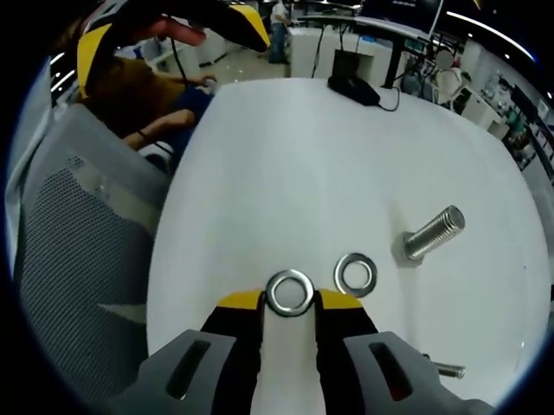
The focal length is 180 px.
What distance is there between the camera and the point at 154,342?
98 mm

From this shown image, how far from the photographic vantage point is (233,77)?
7.605 feet

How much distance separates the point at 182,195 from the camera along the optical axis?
173 mm

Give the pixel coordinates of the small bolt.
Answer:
(446, 371)

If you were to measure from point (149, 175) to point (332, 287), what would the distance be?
23.6cm

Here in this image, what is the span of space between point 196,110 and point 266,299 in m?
0.695

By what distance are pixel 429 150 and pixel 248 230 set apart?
28.5 cm

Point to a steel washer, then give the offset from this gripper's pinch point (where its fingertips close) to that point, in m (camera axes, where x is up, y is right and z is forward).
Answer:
[290,293], offset (0.001, 0.001, 0.000)

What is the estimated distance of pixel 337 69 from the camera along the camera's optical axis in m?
1.637

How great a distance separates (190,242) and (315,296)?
114 mm

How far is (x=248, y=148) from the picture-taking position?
0.667ft

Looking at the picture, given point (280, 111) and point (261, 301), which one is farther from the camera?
point (280, 111)

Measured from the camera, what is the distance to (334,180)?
0.176 meters

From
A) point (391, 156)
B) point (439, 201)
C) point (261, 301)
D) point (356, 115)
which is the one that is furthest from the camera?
point (356, 115)

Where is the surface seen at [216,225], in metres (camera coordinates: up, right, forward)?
(-0.012, -0.059, 0.155)

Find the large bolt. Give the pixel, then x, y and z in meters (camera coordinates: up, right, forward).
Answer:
(433, 234), at (-0.016, 0.102, 0.094)

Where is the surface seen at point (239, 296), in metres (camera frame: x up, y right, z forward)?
(-0.047, -0.024, 0.091)

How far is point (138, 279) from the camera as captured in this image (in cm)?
14.2

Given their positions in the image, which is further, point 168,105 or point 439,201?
point 168,105

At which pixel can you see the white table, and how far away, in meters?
(286, 165), 0.187 meters

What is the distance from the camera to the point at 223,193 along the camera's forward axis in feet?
0.564
